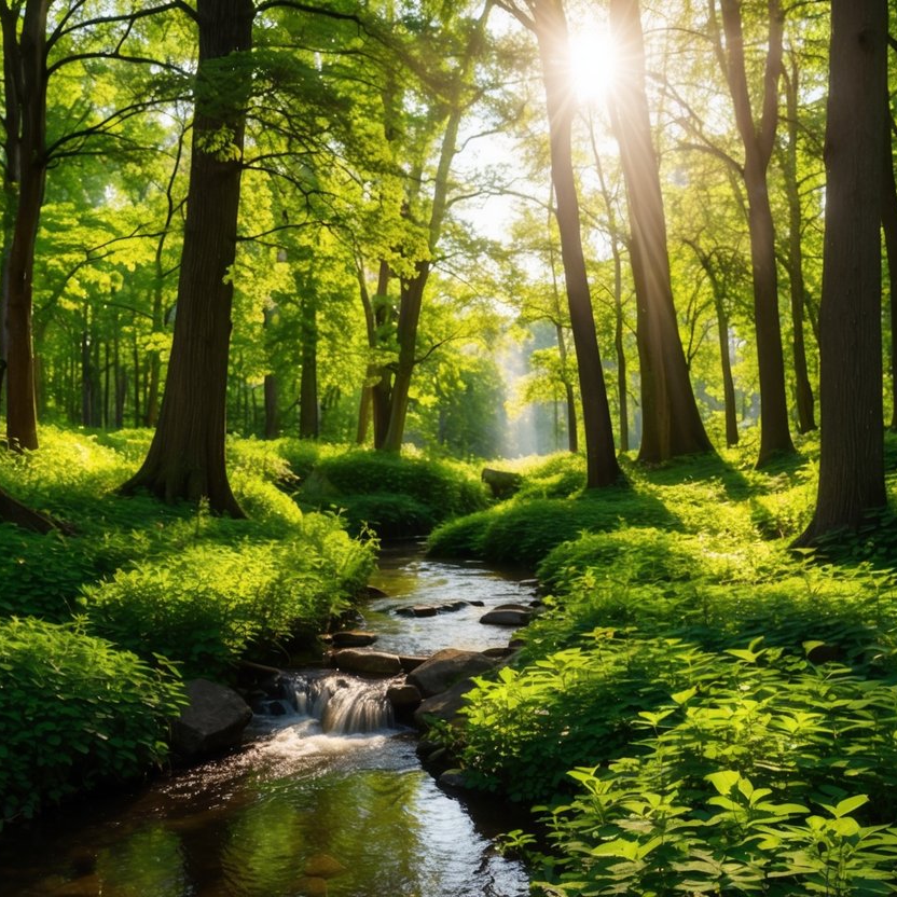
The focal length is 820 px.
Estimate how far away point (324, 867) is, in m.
4.820
